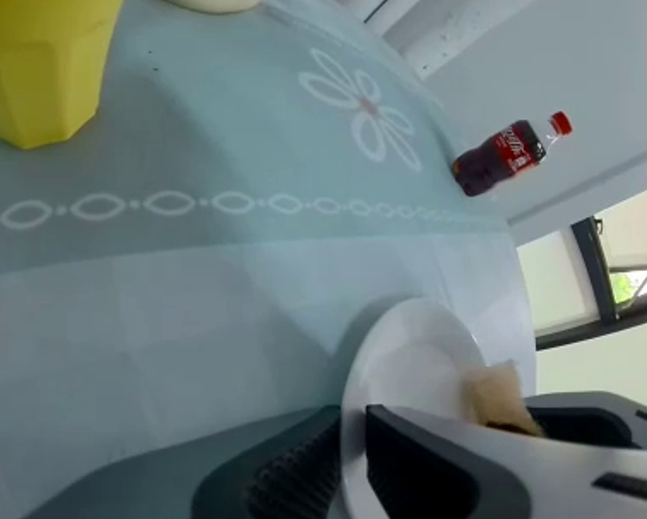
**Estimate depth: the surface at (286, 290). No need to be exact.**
113 mm

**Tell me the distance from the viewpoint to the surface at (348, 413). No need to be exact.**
102 mm

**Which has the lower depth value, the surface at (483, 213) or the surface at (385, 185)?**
The surface at (385, 185)

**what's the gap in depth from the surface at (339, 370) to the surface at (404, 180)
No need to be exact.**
107 mm

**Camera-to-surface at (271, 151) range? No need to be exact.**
139 mm

